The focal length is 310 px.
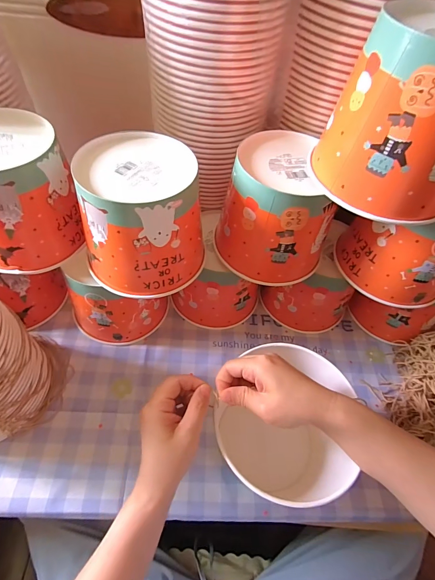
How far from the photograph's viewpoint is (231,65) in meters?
0.350

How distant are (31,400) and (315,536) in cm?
53.0

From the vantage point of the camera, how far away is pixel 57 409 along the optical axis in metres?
0.439

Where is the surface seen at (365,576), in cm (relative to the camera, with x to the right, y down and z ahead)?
(22.2, 43.2, 45.6)

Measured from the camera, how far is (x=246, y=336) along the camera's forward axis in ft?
1.762

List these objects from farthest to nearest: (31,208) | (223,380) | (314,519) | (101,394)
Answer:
(101,394) → (314,519) → (31,208) → (223,380)

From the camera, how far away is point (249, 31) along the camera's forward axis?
1.078ft

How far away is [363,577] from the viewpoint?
1.495 feet

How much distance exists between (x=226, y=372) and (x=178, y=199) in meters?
0.183

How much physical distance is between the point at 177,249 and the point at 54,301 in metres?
0.287

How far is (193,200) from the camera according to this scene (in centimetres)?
34.4

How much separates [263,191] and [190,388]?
22.3cm

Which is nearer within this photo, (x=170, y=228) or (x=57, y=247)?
(x=170, y=228)

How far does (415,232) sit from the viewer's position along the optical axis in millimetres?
355

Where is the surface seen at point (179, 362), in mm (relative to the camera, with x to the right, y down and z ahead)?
(-61, 118, 494)

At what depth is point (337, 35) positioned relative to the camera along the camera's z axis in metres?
0.339

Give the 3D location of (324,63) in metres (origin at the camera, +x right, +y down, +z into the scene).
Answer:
(0.121, -0.255, 0.362)

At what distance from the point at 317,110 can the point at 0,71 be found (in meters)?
0.399

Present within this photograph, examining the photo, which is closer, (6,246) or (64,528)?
(6,246)

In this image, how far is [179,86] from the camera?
37.0cm

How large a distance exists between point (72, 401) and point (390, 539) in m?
0.530

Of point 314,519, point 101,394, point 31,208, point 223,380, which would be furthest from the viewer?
point 101,394

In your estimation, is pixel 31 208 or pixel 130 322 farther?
pixel 130 322
